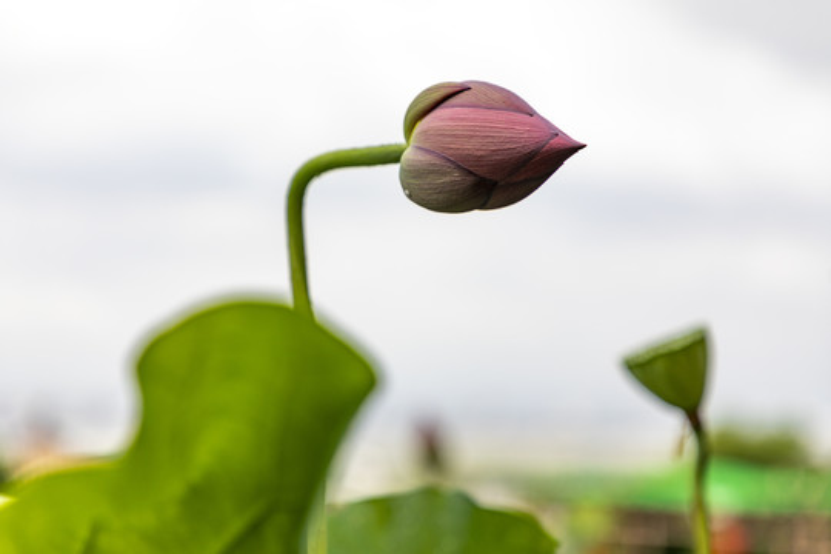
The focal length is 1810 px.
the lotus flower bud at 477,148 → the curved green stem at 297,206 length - 10.3 cm.
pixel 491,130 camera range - 98.0 cm.
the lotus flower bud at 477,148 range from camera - 98.6 cm.
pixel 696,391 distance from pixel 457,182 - 17.7 cm.
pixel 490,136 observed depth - 98.1 cm.
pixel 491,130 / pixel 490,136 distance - 0.3 cm.
